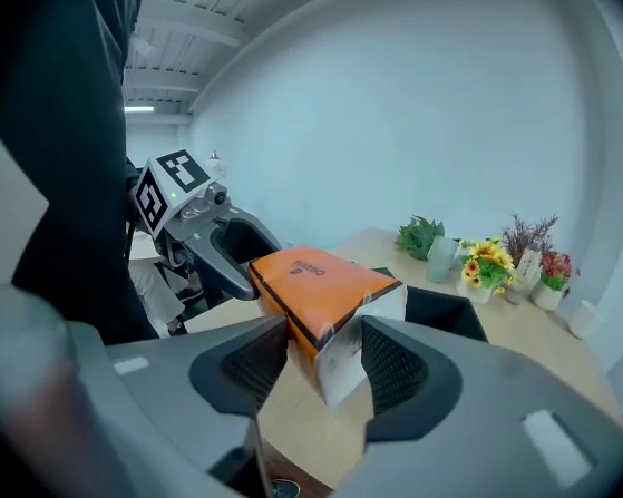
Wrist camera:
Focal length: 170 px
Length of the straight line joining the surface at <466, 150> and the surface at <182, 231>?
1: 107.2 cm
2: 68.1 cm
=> 1
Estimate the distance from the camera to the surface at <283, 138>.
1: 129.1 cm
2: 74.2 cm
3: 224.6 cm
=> 1
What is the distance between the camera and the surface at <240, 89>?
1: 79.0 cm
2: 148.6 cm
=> 2
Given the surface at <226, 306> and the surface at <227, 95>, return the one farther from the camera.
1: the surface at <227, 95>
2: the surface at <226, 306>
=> 1
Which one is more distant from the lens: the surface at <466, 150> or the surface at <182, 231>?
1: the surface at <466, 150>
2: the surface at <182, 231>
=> 1
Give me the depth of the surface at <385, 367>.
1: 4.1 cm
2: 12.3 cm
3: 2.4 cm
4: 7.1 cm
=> 4
